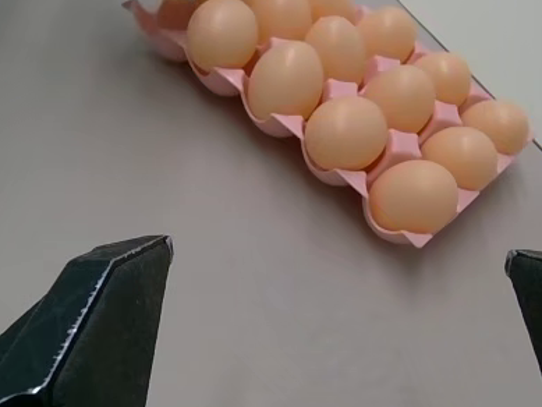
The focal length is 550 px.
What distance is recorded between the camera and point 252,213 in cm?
28.4

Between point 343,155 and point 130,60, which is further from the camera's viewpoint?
point 130,60

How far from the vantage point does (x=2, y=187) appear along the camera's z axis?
0.883 feet

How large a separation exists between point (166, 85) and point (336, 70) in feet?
0.334

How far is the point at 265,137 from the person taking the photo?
1.067 ft

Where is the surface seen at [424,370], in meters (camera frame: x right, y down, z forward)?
(0.069, 0.075, 0.242)

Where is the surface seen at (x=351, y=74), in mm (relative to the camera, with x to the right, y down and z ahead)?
(47, -74, 317)

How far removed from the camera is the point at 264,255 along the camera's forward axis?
0.267 m

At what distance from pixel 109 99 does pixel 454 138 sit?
0.192 meters

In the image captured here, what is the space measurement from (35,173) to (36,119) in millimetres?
39

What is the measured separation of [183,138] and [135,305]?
0.769ft

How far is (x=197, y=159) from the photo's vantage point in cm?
30.2

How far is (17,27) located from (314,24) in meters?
0.182

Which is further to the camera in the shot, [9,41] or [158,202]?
[9,41]

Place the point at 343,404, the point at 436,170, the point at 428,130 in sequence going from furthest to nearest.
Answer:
the point at 428,130, the point at 436,170, the point at 343,404

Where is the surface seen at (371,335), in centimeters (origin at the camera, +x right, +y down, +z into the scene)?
(4.6, 6.0, 24.9)

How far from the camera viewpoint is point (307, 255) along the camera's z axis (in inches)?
10.73

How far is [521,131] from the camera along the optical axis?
0.310 meters

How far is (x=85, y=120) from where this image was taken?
30.5 centimetres

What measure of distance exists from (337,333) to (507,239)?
126 millimetres

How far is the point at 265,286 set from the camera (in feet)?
0.839

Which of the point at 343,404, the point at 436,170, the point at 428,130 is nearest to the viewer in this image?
the point at 343,404

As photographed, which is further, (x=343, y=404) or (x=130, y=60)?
(x=130, y=60)
